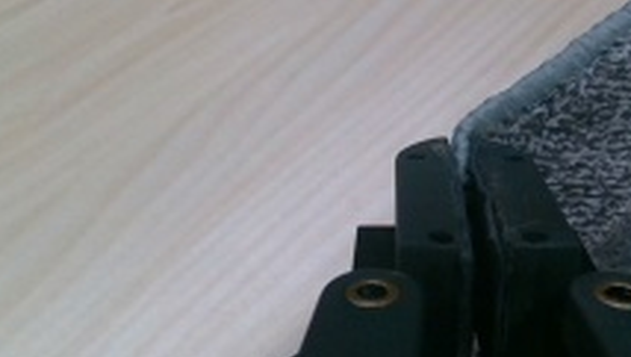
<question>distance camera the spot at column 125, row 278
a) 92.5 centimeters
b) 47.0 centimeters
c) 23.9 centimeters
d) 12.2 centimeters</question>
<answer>c) 23.9 centimeters</answer>
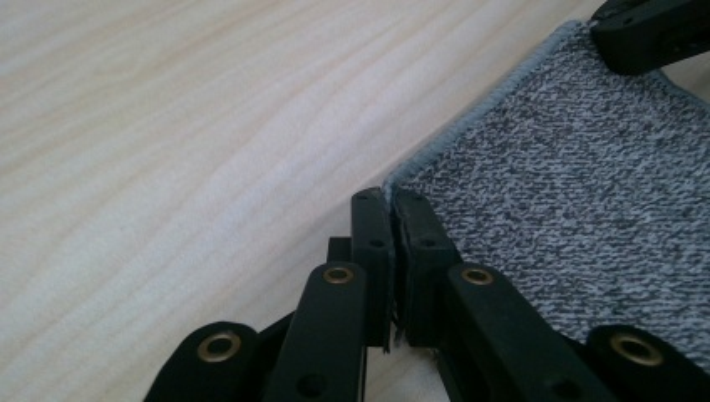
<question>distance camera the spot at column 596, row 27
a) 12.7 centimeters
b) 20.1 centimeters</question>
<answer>a) 12.7 centimeters</answer>
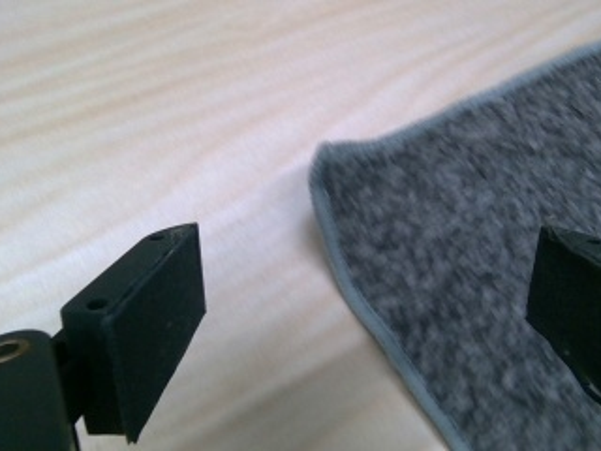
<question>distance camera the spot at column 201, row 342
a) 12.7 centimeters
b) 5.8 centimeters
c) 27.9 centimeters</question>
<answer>a) 12.7 centimeters</answer>
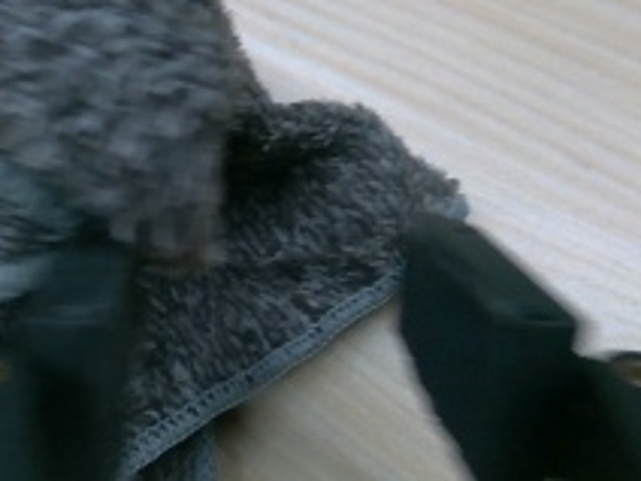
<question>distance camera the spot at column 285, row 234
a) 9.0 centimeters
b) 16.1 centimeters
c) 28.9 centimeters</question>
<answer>b) 16.1 centimeters</answer>
